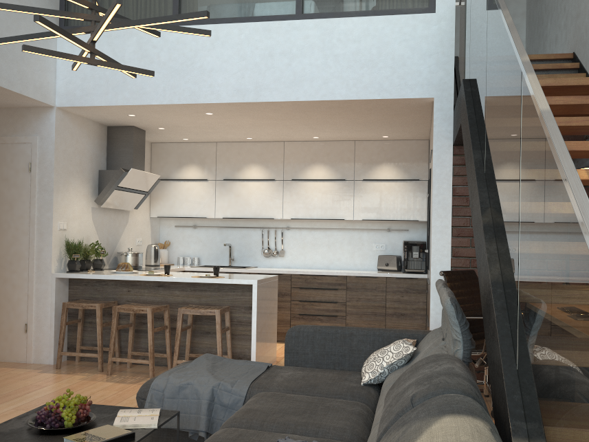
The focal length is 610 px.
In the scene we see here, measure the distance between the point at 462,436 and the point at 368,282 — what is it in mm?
5548

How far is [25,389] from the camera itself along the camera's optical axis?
4726mm

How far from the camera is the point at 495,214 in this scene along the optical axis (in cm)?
246

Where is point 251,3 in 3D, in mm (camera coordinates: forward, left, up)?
(5429, 382, 1917)

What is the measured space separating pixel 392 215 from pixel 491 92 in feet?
14.6

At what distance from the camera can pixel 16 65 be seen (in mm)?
5181

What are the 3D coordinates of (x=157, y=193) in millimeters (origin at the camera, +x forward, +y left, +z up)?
(7728, 1728, 346)

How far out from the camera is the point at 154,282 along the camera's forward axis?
5.71m

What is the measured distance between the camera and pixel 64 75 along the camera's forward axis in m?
5.72

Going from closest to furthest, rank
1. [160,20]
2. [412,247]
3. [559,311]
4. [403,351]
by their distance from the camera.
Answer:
[559,311]
[160,20]
[403,351]
[412,247]

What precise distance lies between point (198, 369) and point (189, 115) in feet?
10.5

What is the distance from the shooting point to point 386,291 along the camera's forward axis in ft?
22.5

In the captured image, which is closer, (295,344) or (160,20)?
(160,20)

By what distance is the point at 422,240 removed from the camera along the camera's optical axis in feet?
23.0

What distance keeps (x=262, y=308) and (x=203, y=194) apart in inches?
101

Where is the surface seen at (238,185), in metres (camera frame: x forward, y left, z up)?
(7.52, 0.69, 0.43)

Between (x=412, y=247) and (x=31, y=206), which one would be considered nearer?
(x=31, y=206)

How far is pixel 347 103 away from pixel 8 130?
3214 millimetres

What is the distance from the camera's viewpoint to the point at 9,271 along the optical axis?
227 inches

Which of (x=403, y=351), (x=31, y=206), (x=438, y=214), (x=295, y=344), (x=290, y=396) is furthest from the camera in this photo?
(x=31, y=206)

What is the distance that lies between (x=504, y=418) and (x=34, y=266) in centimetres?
497

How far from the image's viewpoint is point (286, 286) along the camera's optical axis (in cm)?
708

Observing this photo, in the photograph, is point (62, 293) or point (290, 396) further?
point (62, 293)
